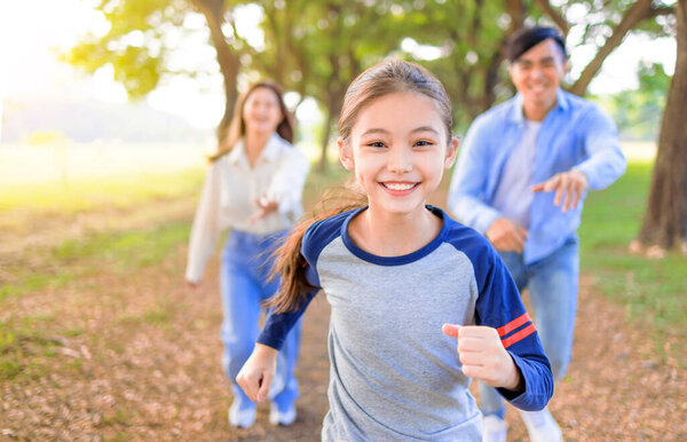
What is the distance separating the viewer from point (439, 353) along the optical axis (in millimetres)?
1822

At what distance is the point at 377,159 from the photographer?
5.81 feet

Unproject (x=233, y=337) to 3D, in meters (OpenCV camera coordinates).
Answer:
(-0.81, 0.85, 4.04)

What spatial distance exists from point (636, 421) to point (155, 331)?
483 cm

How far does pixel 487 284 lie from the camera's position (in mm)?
1770

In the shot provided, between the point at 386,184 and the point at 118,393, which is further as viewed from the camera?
the point at 118,393

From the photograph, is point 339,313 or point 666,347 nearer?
point 339,313

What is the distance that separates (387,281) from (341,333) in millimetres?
303

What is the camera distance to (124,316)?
646 cm

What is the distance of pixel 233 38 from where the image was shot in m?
18.1

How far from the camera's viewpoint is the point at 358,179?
6.04ft

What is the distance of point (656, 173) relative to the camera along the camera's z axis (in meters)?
8.60

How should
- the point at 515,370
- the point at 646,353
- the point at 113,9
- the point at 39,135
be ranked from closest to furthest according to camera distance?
1. the point at 515,370
2. the point at 646,353
3. the point at 113,9
4. the point at 39,135

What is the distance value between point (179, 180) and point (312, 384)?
21.0 metres

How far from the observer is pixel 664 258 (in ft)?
27.6

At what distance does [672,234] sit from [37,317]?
8812 millimetres

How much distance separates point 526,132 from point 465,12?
55.5ft

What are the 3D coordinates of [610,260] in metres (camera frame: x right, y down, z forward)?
(4.32, 0.64, 8.94)

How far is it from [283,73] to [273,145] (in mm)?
16291

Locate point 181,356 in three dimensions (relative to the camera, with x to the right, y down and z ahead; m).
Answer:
(-1.67, 1.40, 5.71)

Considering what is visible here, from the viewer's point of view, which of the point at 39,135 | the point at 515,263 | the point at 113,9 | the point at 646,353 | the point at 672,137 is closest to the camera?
the point at 515,263

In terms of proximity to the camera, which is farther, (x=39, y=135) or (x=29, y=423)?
(x=39, y=135)

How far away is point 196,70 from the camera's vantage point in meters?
22.5
